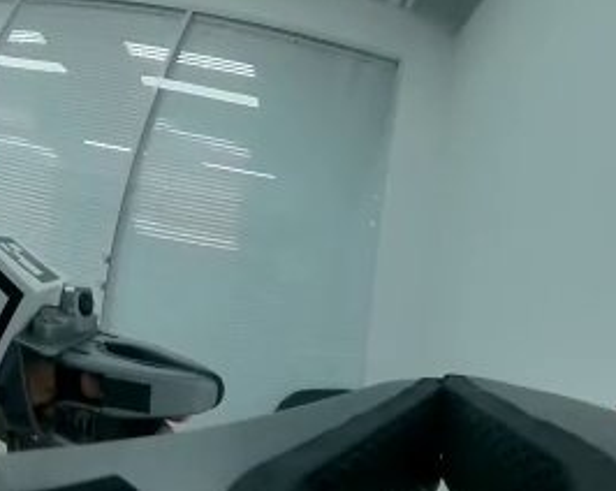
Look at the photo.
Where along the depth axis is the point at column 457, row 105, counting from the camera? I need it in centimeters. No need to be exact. 151 centimeters
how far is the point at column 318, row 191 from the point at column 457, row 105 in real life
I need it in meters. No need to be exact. 0.80 meters
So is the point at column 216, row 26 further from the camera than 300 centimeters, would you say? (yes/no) No
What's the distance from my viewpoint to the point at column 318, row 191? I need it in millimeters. 1625 millimeters
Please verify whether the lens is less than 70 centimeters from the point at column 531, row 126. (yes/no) No
